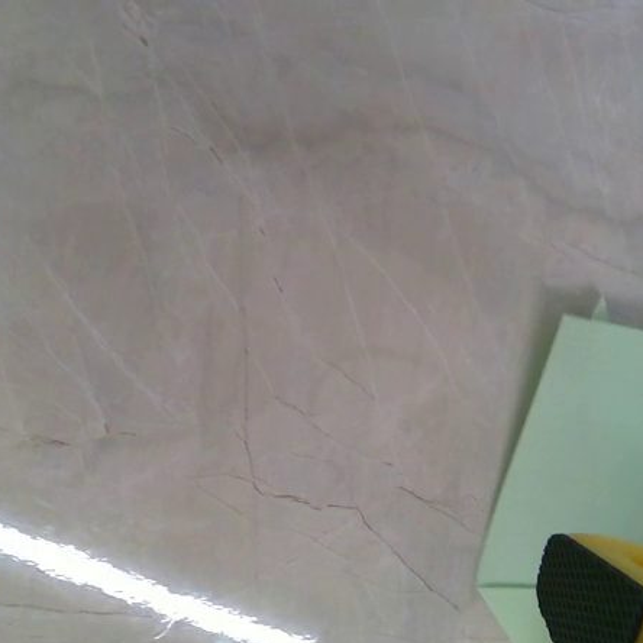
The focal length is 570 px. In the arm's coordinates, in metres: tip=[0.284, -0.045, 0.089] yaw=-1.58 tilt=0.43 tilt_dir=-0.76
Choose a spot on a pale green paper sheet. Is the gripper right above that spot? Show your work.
Pale green paper sheet: at (619, 456)
Going straight down, the gripper lands at: (181, 439)
Gap right in the image ≈ 0.161 m
Gap up in the image ≈ -0.022 m
Image right, in the arm's axes = (cos(yaw), sin(yaw)) = (cos(-1.58), sin(-1.58)) = (-0.009, -1.000)
Image up, in the arm's axes = (-sin(yaw), cos(yaw)) = (1.000, -0.009)
Move = gap right × image right + gap up × image up = 0.161 × (-0.009, -1.000) + (-0.022) × (1.000, -0.009) = (-0.023, -0.161) m
Target = tip + move = (0.284, -0.045) + (-0.023, -0.161) = (0.261, -0.206) m
Distance to move = √((-0.023)² + (-0.161)²) = 0.163 m
Lined up (within 0.02 m)? 0.163 ≥ 0.02, so no
